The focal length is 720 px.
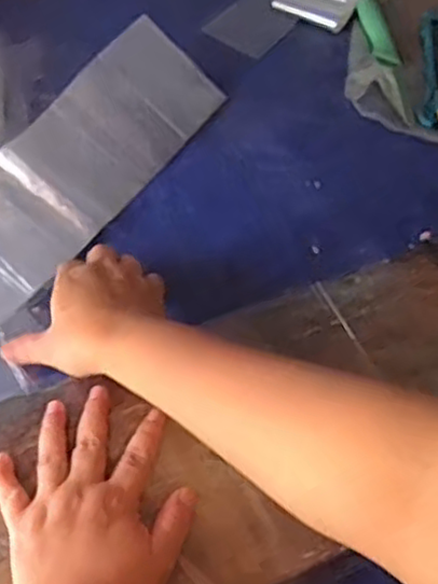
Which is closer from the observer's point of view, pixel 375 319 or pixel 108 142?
pixel 375 319

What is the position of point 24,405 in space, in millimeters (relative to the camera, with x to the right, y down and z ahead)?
(-131, 76, 471)

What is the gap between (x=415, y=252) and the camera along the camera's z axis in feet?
1.876

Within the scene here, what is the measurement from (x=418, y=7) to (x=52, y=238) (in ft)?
1.422

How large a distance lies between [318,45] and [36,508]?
1.696ft

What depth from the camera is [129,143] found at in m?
0.614

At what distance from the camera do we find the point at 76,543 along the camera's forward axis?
38.5cm

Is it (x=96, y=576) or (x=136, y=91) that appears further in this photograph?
(x=136, y=91)

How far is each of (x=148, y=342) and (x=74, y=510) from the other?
0.354 ft

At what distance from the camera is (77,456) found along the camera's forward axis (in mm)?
435

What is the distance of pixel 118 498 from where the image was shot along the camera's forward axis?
414 millimetres

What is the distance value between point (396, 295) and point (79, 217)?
249 millimetres

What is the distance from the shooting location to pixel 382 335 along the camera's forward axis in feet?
1.704

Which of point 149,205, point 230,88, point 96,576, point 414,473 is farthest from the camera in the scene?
point 230,88

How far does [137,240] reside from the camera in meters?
0.577

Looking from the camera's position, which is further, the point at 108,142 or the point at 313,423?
the point at 108,142

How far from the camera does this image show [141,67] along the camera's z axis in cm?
63.3

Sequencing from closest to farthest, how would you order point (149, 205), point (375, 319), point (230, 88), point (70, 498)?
point (70, 498)
point (375, 319)
point (149, 205)
point (230, 88)

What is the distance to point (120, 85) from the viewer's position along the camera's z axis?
2.042ft

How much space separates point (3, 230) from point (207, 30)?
0.295 meters

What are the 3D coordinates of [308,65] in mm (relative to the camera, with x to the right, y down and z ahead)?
(80, -206, 706)

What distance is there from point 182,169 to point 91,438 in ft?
0.881

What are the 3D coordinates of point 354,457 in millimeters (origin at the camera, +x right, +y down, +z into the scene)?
(62, 76, 329)
